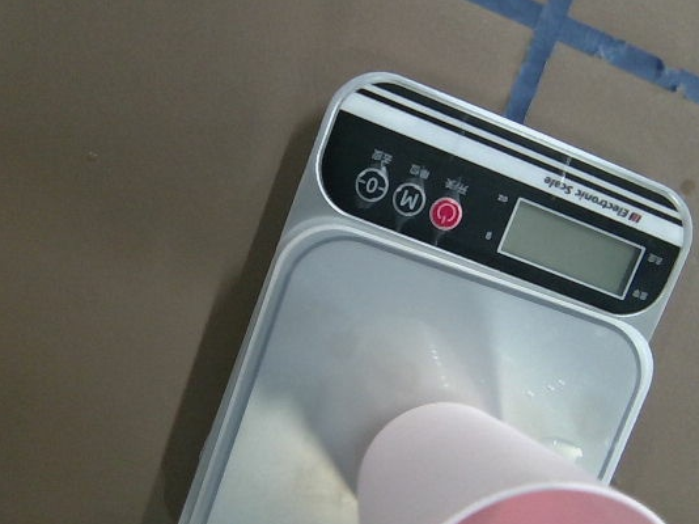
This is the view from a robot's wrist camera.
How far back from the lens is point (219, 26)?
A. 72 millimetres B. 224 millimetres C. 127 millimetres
B

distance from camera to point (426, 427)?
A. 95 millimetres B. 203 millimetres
B

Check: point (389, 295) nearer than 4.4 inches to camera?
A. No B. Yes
A

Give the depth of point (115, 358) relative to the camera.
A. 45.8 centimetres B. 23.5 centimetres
B

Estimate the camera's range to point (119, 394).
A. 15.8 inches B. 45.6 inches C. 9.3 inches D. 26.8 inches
C

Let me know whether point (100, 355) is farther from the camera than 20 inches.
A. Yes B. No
B

